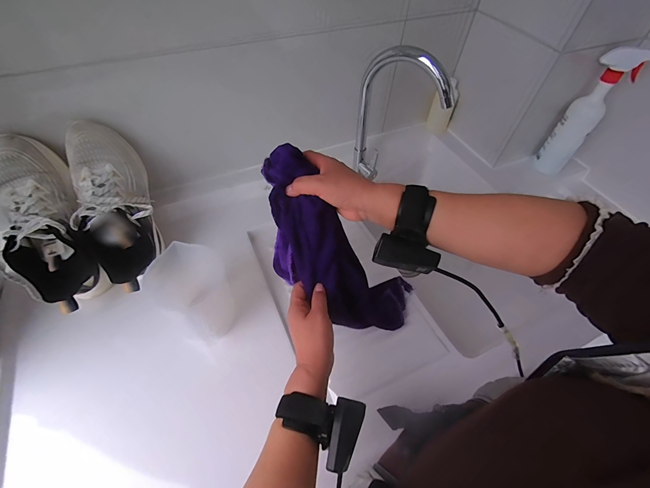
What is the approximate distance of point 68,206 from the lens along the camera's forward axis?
512mm

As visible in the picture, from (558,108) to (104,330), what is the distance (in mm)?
1093

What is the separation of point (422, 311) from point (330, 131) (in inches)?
18.97

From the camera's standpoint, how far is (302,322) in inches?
15.06

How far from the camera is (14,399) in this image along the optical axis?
1.565 ft

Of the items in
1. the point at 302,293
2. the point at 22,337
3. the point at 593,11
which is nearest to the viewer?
the point at 302,293

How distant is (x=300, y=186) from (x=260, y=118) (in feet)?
1.773

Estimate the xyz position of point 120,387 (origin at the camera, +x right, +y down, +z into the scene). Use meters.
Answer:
(-0.399, 0.280, 0.603)

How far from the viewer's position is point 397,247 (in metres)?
0.349

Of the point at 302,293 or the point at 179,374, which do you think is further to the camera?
the point at 179,374

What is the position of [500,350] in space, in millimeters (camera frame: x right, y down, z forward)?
(298, 182, 525)

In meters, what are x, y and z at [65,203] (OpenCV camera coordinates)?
(-0.428, -0.066, 0.510)

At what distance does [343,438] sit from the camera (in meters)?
0.331

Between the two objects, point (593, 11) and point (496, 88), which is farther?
point (593, 11)

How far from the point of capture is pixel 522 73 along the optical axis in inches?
26.31

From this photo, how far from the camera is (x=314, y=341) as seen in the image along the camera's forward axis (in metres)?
0.370

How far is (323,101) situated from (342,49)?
0.117 metres

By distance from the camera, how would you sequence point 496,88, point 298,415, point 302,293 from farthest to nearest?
point 496,88
point 302,293
point 298,415

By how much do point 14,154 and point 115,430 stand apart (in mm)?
501

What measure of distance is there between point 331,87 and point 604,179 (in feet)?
2.619

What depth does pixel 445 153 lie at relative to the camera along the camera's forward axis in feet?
2.675

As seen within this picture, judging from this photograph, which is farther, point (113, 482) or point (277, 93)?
point (277, 93)

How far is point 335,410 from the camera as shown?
1.129 feet
